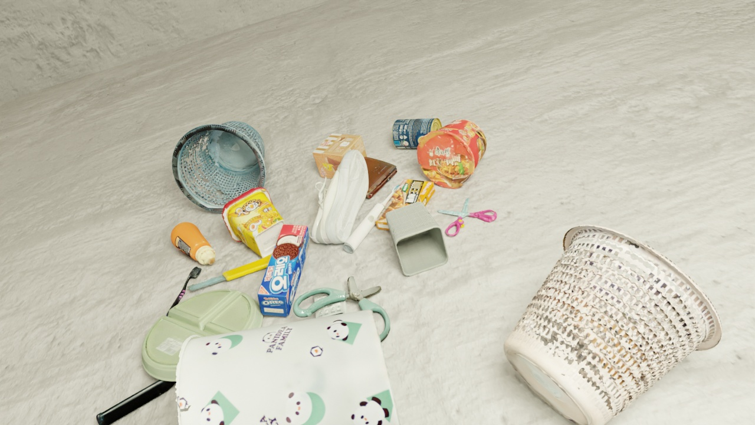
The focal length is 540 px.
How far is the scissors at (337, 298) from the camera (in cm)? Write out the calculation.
Edge pixels: (294, 301), (390, 330)
Actual size across the line of sight ~ 17.4 cm
Size in pixels = sqrt((390 - 294)**2 + (330 - 301)**2) = 100 px
Distance = focal length * actual size / size in pixels = 540 * 17.4 / 100 = 94.0 cm
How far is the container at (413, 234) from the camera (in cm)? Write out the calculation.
Edge pixels: (407, 205), (427, 270)
Actual size across the line of sight ~ 13.1 cm
Size in pixels = sqrt((427 - 407)**2 + (270 - 205)**2) = 68 px
Distance = focal length * actual size / size in pixels = 540 * 13.1 / 68 = 104.0 cm
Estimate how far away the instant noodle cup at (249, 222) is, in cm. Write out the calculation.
Edge pixels: (238, 196), (271, 254)
Actual size across the line of sight ~ 14.6 cm
Size in pixels = sqrt((271 - 238)**2 + (254 - 196)**2) = 67 px
Distance = focal length * actual size / size in pixels = 540 * 14.6 / 67 = 117.7 cm
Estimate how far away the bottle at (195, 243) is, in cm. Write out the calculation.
Edge pixels: (173, 228), (215, 259)
Actual size across the line of sight ~ 11.8 cm
Size in pixels = sqrt((215 - 173)**2 + (259 - 228)**2) = 52 px
Distance = focal length * actual size / size in pixels = 540 * 11.8 / 52 = 122.5 cm
